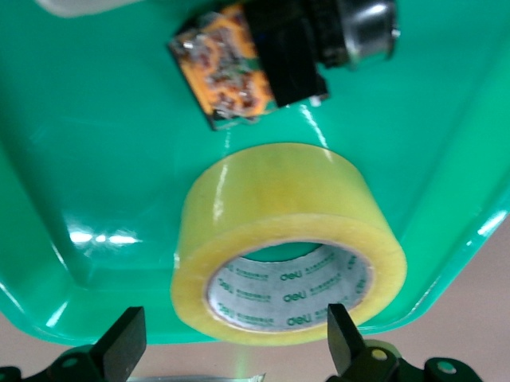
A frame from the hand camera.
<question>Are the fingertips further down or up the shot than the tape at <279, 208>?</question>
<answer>The fingertips are further down in the shot.</answer>
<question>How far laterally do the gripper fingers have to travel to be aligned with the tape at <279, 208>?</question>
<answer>1.9 cm to the right or so.</answer>
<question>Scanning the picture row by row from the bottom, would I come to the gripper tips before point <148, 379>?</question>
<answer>No.</answer>
